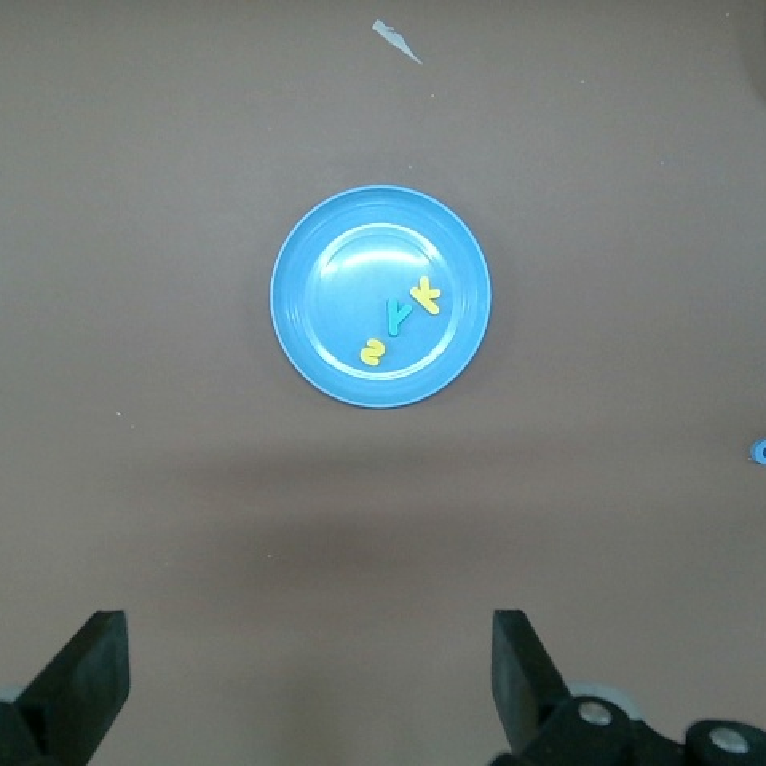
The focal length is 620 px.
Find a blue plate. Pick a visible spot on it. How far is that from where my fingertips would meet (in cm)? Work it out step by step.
Where the fingertips would meet: pixel (312, 623), depth ≈ 16.4 cm
Blue plate: pixel (380, 278), depth ≈ 56.7 cm
Ahead = object depth - fingertip depth = 56.7 - 16.4 = 40.3 cm
Right of the fingertips ≈ 3.7 cm
Down from the fingertips ≈ -16.4 cm
Straight-line distance = √(ahead² + right² + down²) = √(40.3² + 3.7² + (-16.4)²) = 43.7 cm
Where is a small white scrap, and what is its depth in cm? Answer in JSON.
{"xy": [394, 39], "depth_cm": 54.7}
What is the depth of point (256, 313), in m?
0.578
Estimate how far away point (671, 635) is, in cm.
61.4
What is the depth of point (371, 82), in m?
0.552
